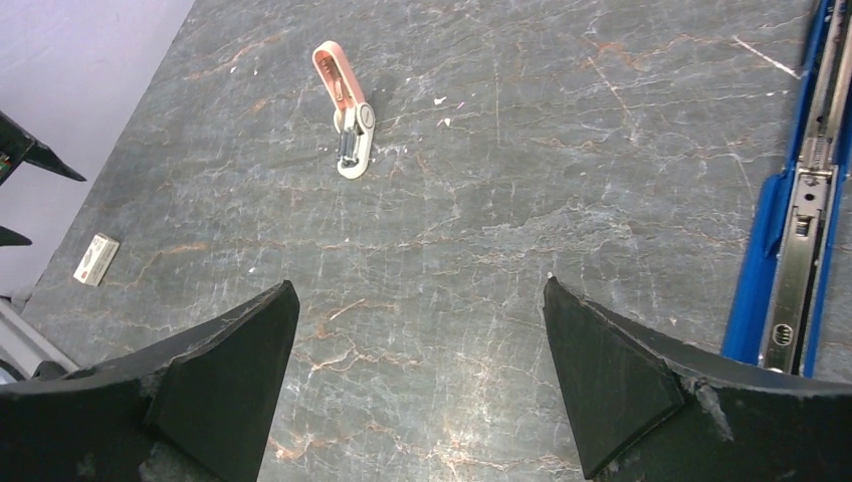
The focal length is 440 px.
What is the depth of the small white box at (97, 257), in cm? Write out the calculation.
Physical size ≈ 5.8 cm
Endpoints: (84, 283), (108, 237)
Apparent size = √((108 - 84)² + (283 - 237)²) = 52 px
Depth = focal length × physical size / apparent size = 440 × 5.8 / 52 = 49.1 cm
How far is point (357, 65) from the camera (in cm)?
43.5
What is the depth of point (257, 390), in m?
0.113
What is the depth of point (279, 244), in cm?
39.4
